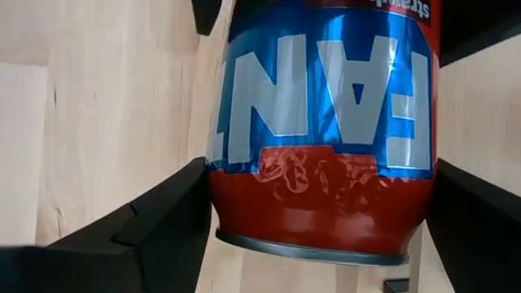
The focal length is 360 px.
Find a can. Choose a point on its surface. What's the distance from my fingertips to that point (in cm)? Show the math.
Where the fingertips would meet: at (324, 171), depth ≈ 10.9 cm
Can: at (324, 155), depth ≈ 8.1 cm
Forward = object depth - fingertip depth = 8.1 - 10.9 = -2.8 cm
Right of the fingertips ≈ -0.3 cm
Down from the fingertips ≈ -0.8 cm
Total distance = sqrt(forward^2 + right^2 + down^2) = sqrt((-2.8)^2 + (-0.3)^2 + (-0.8)^2) = 2.9 cm
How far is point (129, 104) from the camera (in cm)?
24.6
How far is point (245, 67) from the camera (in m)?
0.092
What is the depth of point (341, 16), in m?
0.086
